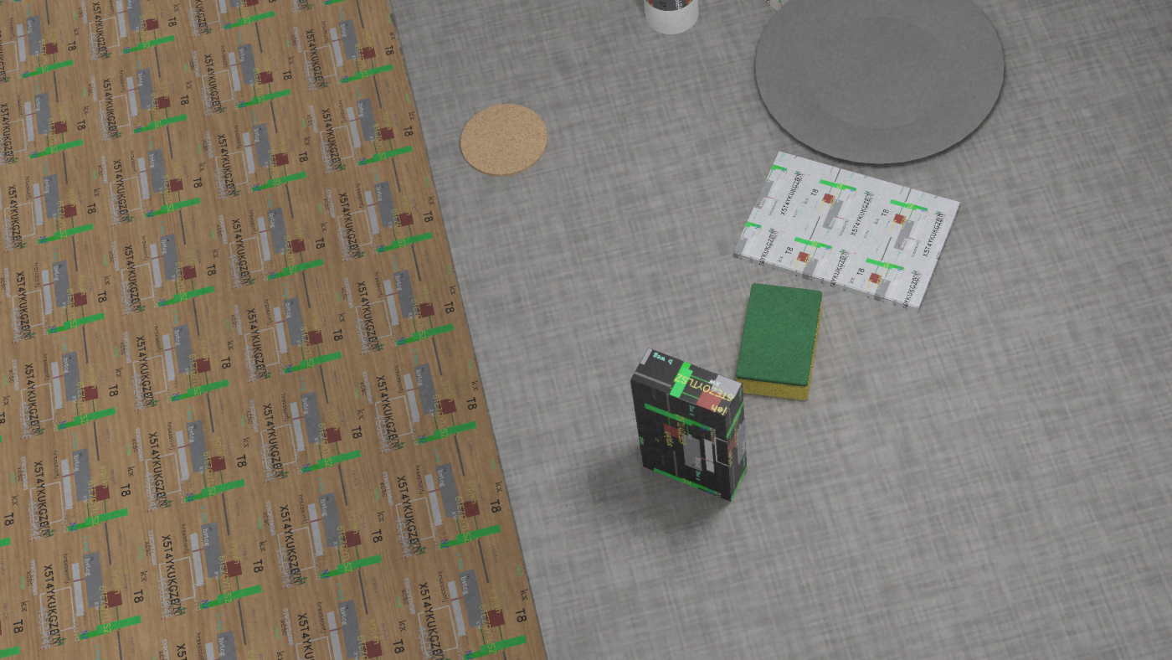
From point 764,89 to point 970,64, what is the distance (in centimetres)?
22.4

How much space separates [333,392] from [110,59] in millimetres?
771

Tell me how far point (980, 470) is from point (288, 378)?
130.2 cm

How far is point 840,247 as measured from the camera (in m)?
2.03

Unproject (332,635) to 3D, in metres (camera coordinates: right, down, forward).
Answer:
(-0.344, 0.415, 2.692)

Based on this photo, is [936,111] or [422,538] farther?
[422,538]

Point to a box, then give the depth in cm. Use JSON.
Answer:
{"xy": [690, 424], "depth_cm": 180.3}

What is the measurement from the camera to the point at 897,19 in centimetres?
218.3

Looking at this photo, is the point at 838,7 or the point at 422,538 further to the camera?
the point at 422,538

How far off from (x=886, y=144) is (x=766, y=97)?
5.53 inches

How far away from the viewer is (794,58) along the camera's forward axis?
216.3 cm

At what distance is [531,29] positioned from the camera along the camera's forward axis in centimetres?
223.0

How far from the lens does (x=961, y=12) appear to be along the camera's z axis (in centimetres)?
216.7

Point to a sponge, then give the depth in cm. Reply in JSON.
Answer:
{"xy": [779, 341], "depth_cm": 195.1}

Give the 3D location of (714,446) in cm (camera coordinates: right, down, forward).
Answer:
(11.8, 10.6, 181.7)

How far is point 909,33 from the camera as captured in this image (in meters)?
2.17

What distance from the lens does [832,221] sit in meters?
2.05

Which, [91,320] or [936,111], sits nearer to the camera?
[936,111]

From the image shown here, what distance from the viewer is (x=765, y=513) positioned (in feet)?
6.22
